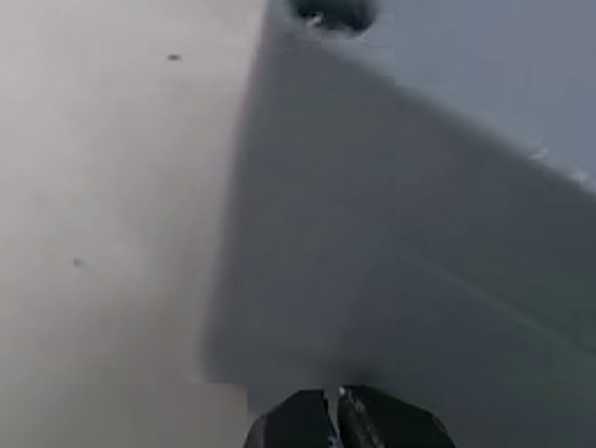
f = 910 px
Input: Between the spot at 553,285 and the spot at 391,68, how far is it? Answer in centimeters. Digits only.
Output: 2.1
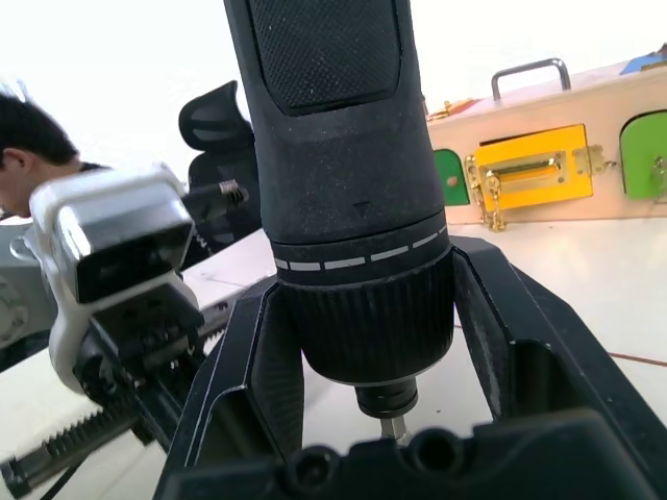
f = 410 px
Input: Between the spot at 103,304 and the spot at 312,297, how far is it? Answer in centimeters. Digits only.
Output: 9.9
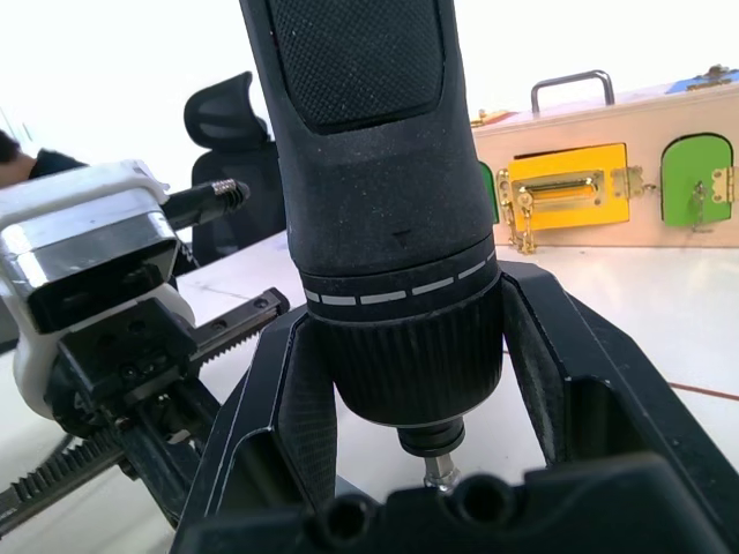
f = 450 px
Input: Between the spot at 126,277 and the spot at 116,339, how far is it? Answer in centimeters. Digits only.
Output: 2.2
